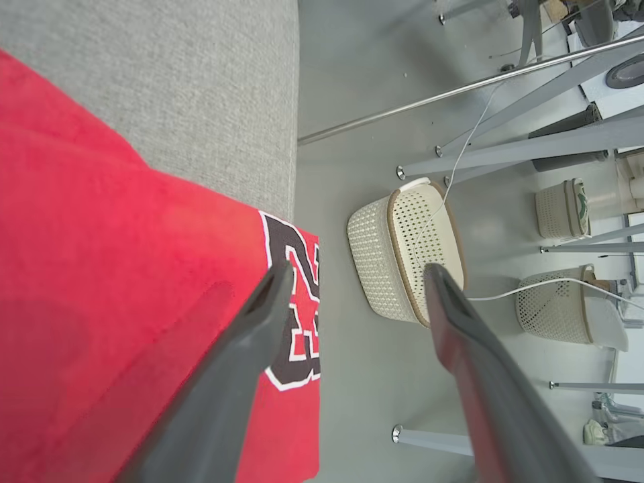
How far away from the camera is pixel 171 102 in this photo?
0.545ft

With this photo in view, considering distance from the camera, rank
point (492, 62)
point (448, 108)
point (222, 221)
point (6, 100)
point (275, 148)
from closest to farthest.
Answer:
point (6, 100), point (222, 221), point (275, 148), point (448, 108), point (492, 62)

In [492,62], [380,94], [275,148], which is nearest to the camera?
[275,148]

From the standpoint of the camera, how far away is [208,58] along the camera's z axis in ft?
0.605

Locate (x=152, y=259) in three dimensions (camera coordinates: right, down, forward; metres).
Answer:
(-0.066, 0.007, 0.134)

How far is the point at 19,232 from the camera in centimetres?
10.2

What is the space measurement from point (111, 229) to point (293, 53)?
0.633 feet

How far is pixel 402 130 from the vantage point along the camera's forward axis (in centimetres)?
109.1

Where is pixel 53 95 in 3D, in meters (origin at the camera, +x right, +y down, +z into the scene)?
(-0.094, -0.051, 0.118)

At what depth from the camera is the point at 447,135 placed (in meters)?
1.294

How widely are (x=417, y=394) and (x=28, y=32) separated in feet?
3.352

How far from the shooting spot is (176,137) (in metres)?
0.167

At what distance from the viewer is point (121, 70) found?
151 millimetres

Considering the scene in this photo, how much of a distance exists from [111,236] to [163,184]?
2.9 cm

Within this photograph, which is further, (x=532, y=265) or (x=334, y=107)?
(x=532, y=265)

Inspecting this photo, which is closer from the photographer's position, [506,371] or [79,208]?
[506,371]

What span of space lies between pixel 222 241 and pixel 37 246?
6.7 centimetres

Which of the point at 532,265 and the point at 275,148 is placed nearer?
the point at 275,148

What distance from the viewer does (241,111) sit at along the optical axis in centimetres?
19.8

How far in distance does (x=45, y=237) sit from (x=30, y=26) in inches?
3.51

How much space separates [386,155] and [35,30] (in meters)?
0.958

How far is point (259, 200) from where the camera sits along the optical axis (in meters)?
0.201

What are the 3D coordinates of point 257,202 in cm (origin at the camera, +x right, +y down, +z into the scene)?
(-3.8, -2.4, 20.1)
